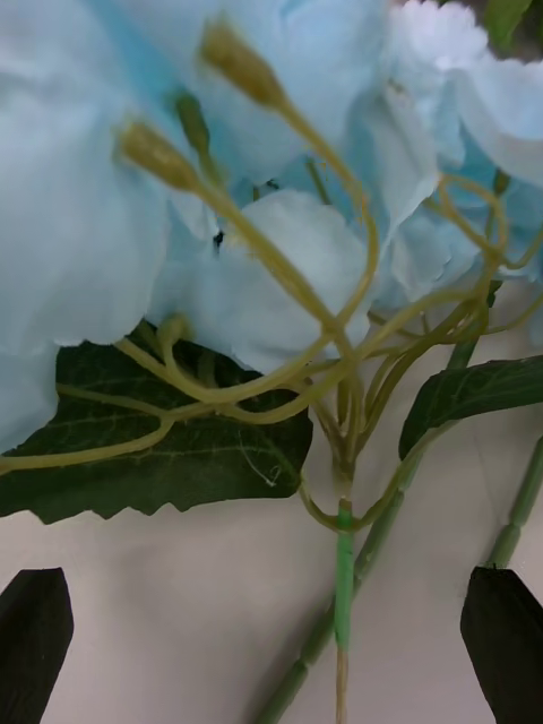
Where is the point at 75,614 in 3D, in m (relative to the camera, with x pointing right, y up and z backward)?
(-0.058, -0.076, -0.132)

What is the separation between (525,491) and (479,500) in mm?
17

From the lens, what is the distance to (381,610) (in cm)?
14.7

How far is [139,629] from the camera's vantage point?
0.135 meters

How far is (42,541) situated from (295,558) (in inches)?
3.04

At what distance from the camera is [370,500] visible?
5.69 inches

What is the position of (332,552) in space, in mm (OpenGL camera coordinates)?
(20, -62, -143)

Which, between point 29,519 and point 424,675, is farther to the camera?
point 424,675

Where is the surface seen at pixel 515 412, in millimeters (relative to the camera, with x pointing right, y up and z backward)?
(85, -17, -151)

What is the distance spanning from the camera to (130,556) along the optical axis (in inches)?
5.28

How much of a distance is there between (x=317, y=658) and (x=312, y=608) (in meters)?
0.017

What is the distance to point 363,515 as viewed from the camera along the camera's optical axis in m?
0.144

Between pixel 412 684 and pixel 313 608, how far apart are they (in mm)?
46

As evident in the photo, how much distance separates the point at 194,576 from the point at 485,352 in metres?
0.119

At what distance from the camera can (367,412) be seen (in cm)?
13.9

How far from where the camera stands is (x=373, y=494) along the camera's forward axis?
5.69 inches

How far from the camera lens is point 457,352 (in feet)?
0.471

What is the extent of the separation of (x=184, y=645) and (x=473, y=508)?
10.4 centimetres

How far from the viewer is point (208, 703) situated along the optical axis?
139 millimetres
